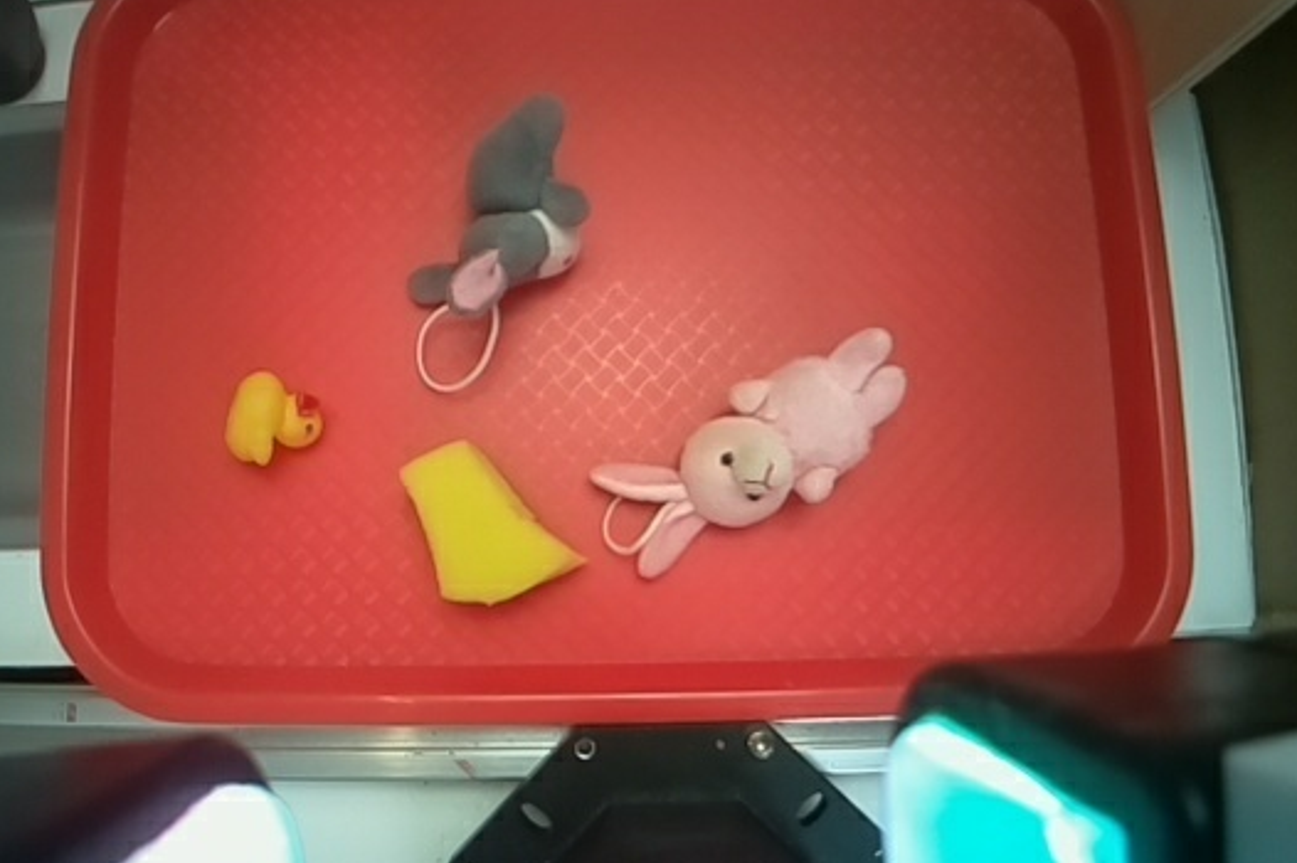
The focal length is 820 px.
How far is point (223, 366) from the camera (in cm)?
29.0
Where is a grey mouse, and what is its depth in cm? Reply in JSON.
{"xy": [509, 218], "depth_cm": 26.0}
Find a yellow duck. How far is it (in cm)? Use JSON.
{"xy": [272, 417], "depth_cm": 26.8}
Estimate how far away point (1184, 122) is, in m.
0.306
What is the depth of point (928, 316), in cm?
29.7
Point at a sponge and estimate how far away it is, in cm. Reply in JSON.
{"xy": [482, 523], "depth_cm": 26.1}
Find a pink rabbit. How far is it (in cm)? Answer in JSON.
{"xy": [768, 447], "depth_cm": 25.6}
